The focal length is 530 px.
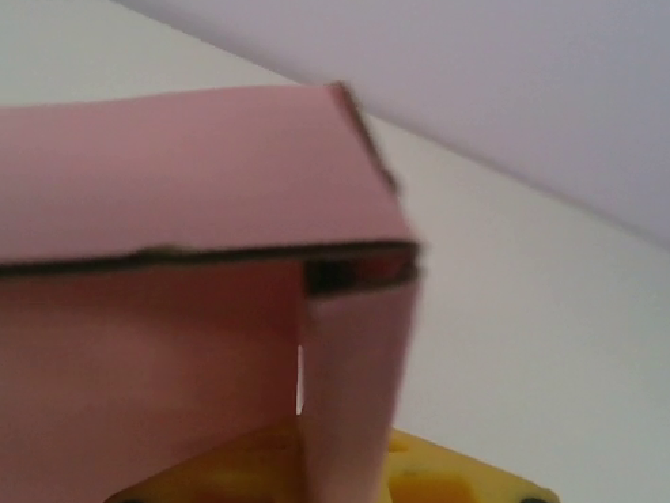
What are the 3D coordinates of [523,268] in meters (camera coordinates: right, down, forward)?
(0.149, 0.013, 0.422)

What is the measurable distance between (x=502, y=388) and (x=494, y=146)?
27.7cm

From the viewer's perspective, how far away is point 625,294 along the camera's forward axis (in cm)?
46.4

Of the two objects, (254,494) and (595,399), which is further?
(595,399)

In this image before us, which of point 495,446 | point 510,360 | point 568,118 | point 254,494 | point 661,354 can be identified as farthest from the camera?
point 568,118

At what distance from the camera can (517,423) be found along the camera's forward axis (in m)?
0.314

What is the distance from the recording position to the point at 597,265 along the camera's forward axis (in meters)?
0.474

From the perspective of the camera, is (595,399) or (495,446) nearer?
(495,446)

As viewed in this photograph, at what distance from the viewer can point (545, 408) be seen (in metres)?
0.332

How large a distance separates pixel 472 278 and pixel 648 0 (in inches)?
10.47

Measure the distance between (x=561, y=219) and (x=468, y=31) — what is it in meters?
0.195

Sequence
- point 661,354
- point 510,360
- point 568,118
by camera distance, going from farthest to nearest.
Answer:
point 568,118, point 661,354, point 510,360

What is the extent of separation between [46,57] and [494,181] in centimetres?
37.7

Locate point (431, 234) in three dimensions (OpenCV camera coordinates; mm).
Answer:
(72, -13, 398)

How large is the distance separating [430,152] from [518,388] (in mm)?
228

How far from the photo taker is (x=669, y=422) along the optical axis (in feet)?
1.231

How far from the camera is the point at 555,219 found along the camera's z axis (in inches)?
19.58

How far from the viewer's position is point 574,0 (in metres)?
0.421

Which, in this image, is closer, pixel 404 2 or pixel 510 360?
pixel 510 360

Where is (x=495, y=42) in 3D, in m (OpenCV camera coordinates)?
(0.138, -0.180, 0.454)

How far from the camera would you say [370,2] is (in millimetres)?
439

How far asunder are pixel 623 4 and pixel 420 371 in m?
0.342

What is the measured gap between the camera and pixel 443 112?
504mm
